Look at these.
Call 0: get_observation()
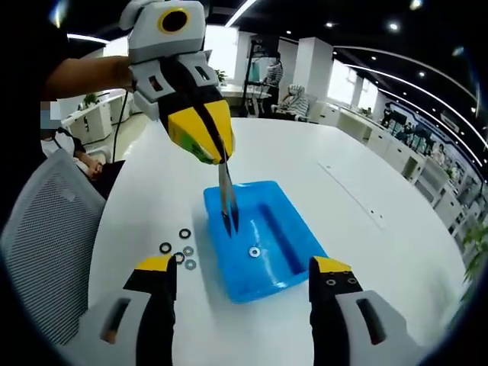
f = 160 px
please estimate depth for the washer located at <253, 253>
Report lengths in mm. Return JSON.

{"value_mm": 217}

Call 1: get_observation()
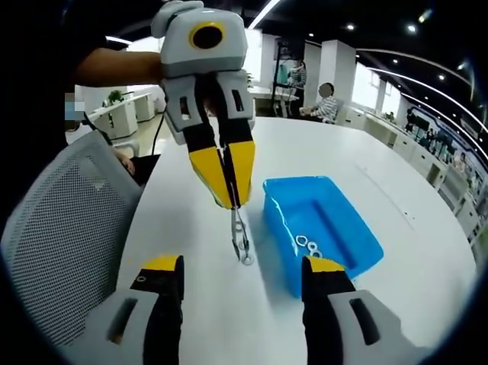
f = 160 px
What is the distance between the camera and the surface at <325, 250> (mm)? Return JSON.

{"value_mm": 195}

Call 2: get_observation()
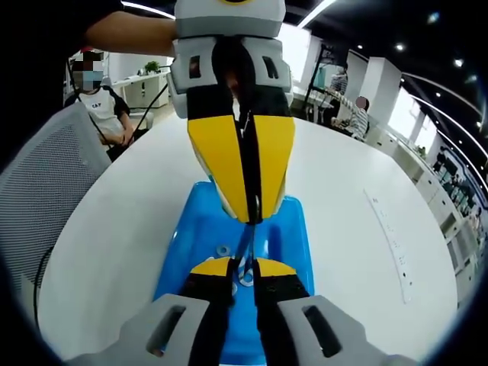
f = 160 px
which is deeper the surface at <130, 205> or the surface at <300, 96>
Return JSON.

{"value": "surface at <300, 96>"}

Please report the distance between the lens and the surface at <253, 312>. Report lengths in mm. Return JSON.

{"value_mm": 123}

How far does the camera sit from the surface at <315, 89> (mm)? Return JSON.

{"value_mm": 1404}

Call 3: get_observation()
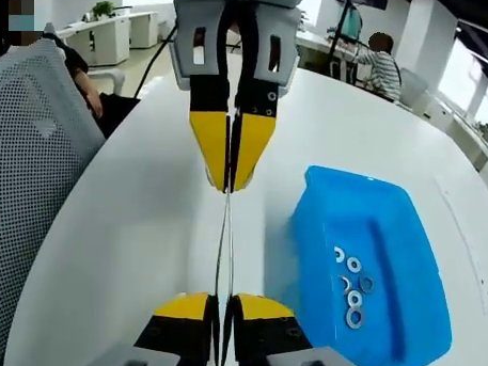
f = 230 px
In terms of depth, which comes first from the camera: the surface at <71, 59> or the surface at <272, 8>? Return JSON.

{"value": "surface at <272, 8>"}

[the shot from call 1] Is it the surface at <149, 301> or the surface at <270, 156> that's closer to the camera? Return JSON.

{"value": "surface at <149, 301>"}

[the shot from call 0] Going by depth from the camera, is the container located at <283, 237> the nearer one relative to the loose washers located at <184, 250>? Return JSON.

{"value": false}

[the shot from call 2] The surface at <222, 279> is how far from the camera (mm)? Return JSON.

{"value_mm": 75}

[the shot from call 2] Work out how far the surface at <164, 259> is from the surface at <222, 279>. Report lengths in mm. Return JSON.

{"value_mm": 112}

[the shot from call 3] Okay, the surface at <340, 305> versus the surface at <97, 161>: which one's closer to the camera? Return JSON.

{"value": "surface at <340, 305>"}

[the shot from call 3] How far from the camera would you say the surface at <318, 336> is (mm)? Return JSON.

{"value_mm": 108}

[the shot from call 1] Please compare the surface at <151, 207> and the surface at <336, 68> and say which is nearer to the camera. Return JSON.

{"value": "surface at <151, 207>"}

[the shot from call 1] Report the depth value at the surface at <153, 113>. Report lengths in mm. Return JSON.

{"value_mm": 3330}

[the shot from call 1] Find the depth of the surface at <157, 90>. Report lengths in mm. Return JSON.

{"value_mm": 3180}

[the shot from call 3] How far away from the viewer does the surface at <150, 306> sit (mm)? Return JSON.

{"value_mm": 126}

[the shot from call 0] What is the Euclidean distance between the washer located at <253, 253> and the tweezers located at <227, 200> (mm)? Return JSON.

{"value_mm": 118}

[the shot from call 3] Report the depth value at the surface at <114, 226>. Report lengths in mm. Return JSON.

{"value_mm": 163}

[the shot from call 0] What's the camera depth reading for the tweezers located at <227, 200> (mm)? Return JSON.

{"value_mm": 138}

